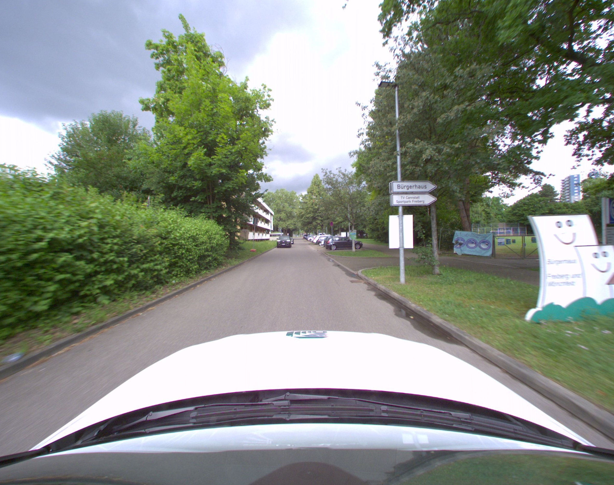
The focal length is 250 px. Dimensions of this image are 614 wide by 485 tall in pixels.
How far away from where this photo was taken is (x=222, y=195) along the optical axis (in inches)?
607

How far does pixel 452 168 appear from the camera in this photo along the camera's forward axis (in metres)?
7.91

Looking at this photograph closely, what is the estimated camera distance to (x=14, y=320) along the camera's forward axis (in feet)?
11.1

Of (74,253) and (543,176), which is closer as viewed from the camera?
(74,253)

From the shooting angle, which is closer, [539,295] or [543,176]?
[539,295]

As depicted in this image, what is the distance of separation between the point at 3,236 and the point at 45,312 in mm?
1226

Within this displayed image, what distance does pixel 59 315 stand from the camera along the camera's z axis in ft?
13.3

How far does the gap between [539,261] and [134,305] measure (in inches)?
302

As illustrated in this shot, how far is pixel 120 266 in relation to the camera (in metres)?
5.25

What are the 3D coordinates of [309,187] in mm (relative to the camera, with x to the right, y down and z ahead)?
(391, -10427, 47637)

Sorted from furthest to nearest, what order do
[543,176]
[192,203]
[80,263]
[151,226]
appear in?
[543,176] → [192,203] → [151,226] → [80,263]

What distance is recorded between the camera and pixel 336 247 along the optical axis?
27657mm

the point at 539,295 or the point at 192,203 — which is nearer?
the point at 539,295

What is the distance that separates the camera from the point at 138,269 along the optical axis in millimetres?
5943

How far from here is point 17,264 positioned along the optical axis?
11.1 ft

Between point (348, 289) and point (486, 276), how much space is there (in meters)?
5.08

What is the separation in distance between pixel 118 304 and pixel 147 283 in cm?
119

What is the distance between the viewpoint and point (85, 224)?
477 cm

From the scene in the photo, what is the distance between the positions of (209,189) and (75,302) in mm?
11288

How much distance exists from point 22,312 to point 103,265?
1583 millimetres

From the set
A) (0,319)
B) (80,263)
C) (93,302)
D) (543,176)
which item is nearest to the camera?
(0,319)

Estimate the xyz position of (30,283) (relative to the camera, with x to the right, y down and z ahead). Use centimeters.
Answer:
(-404, 59, 361)

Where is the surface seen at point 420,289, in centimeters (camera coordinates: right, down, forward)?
(306, 123, 685)
